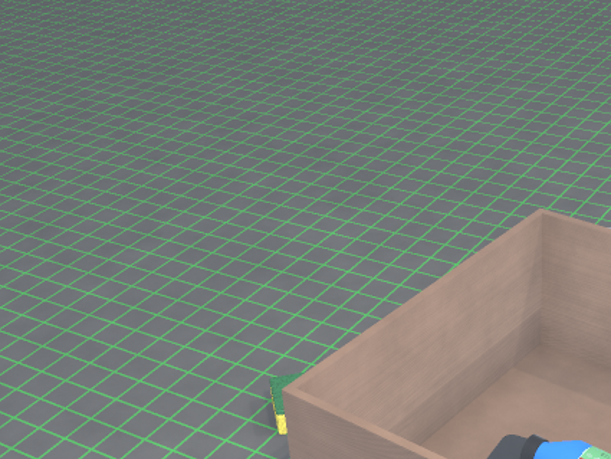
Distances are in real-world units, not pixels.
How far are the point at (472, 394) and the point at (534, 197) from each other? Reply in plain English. Close to 0.5 meters.
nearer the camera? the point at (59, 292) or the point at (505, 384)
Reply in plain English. The point at (505, 384) is closest.
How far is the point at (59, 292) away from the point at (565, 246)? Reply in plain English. It's about 0.7 meters.
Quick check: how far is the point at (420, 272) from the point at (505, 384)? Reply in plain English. That's roughly 0.3 meters.
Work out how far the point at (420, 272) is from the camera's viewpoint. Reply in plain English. 1.5 meters.
